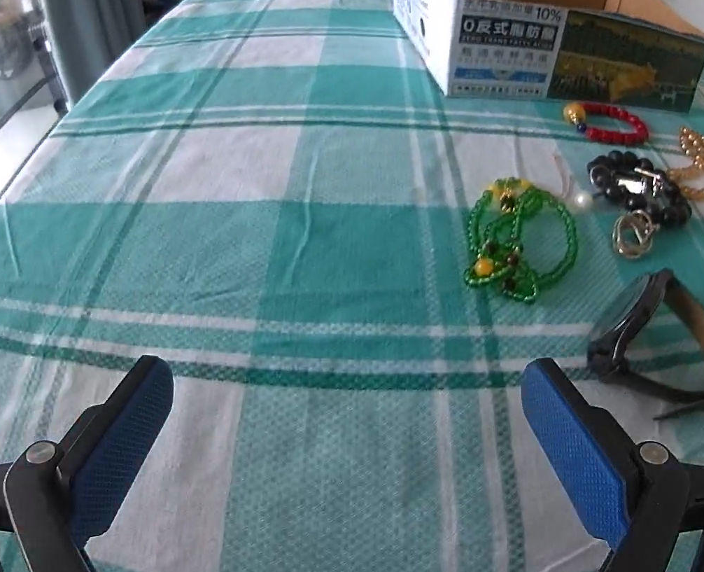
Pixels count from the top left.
[request] i need the depth for the surface at (29, 1)
[reply] 132.6 centimetres.
[request] Depth difference? the black wristwatch at (657, 335) vs. the surface at (278, 556).
[reply] 4.9 centimetres.
[request] What's the z-distance of the surface at (586, 111) from the camera?
[reply] 28.6 centimetres.
[request] From the viewpoint of this shot, is the surface at (343, 561) under 6 centimetres away? Write 1 for yes and 0 for no.
[reply] 0
[request] Verify: the surface at (170, 129) has smaller depth from the camera than the surface at (10, 457). Write 1 for yes and 0 for no.
[reply] 0
[request] what is distance of the surface at (365, 441) to the camera
[reply] 14.1 centimetres.
